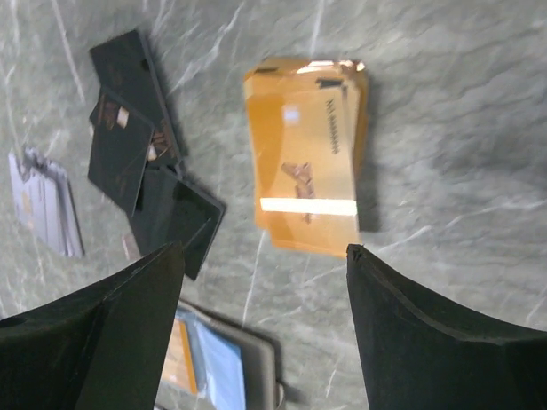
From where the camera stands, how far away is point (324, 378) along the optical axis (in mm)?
270

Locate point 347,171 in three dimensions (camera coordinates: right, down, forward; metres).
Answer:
(0.035, -0.016, 0.181)

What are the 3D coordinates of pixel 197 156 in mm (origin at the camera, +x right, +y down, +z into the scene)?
(-50, -32, 254)

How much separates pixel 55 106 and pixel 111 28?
0.349ft

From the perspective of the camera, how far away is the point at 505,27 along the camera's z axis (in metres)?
0.142

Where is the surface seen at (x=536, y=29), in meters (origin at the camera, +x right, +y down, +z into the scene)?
(0.096, -0.064, 0.138)

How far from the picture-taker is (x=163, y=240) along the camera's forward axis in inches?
11.81

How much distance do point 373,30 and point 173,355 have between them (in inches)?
12.02

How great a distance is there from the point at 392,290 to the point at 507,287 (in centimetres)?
11.8

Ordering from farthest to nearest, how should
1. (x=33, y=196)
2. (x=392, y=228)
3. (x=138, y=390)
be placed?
(x=33, y=196) → (x=392, y=228) → (x=138, y=390)

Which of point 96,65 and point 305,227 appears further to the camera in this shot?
point 96,65

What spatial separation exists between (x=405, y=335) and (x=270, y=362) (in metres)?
0.224

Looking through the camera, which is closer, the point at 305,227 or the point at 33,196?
the point at 305,227

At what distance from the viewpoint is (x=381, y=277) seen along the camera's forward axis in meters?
0.105

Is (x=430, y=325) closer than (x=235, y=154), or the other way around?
(x=430, y=325)

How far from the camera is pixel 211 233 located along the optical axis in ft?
0.892

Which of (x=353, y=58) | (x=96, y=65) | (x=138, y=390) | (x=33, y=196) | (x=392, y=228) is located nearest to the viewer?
(x=138, y=390)

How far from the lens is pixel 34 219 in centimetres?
39.5

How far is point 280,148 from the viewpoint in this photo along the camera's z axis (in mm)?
196

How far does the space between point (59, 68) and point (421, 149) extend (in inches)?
10.84

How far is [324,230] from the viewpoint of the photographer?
0.201m

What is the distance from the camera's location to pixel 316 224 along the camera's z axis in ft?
0.662

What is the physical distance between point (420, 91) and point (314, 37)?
56 millimetres
